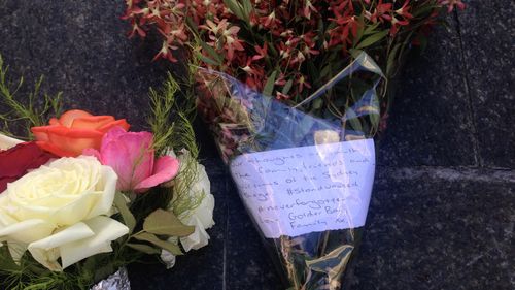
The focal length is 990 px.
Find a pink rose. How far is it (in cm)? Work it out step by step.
Position in the image: (134, 160)
Edges: (101, 143), (172, 178)
Span in the image = √((172 - 101)² + (178 - 143)²) = 79 px
Actual span ≈ 7.3 cm
Distance from the camera = focal length × actual span / span in the image = 990 × 7.3 / 79 = 91.5 cm
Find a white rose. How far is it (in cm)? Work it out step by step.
Position in the image: (199, 212)
Edges: (186, 151), (199, 248)
Span in the image = √((199 - 186)² + (248 - 151)²) = 98 px
Actual span ≈ 9.7 cm
Distance from the camera = focal length × actual span / span in the image = 990 × 9.7 / 98 = 98.0 cm
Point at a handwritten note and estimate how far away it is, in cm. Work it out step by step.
Position in the image: (307, 187)
Edges: (240, 193), (373, 180)
Span in the image = √((373 - 240)² + (193 - 180)²) = 134 px
Actual span ≈ 13.0 cm
Distance from the camera = focal length × actual span / span in the image = 990 × 13.0 / 134 = 96.0 cm
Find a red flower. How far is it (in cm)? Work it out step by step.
Position in the image: (75, 132)
Edges: (36, 139), (126, 122)
Span in the image = √((126 - 36)² + (139 - 122)²) = 92 px
Actual span ≈ 8.6 cm
Distance from the camera = focal length × actual span / span in the image = 990 × 8.6 / 92 = 92.5 cm
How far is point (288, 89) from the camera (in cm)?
97.2
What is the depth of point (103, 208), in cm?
87.0
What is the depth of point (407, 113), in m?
1.125
